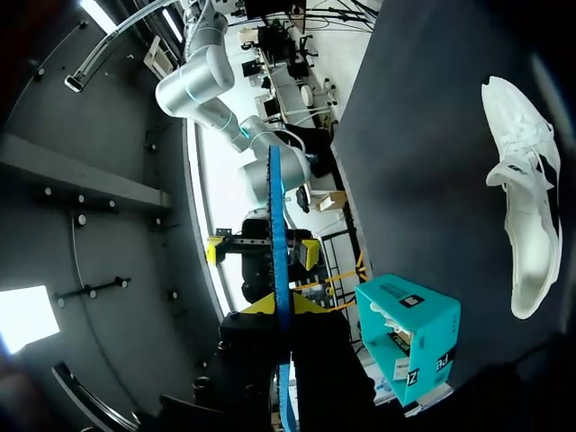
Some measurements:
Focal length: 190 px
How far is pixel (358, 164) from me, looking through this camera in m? 0.71 meters
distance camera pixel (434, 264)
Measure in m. 0.37 meters
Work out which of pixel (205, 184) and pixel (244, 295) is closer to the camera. pixel (244, 295)
